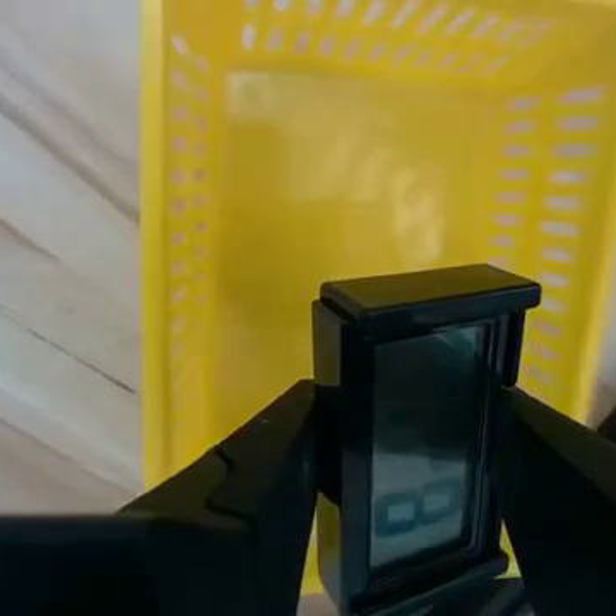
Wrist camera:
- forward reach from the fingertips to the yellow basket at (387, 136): 8.7 centimetres
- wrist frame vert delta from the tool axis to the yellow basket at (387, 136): up 4.5 centimetres
